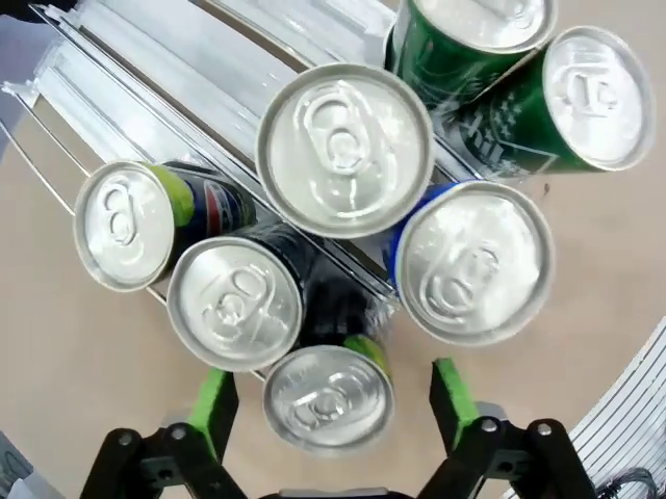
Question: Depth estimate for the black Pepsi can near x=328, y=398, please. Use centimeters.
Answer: Approximately 13.8 centimeters.

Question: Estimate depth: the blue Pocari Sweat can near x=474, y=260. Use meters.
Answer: It's about 0.109 meters away.

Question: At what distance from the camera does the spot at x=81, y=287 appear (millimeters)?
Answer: Roughly 273 millimeters from the viewpoint.

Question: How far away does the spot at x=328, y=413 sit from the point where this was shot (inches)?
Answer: Maybe 5.5 inches.

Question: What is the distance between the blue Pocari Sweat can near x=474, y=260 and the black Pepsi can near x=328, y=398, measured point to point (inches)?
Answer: My estimate is 3.0 inches.

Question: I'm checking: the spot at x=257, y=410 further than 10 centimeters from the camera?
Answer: yes

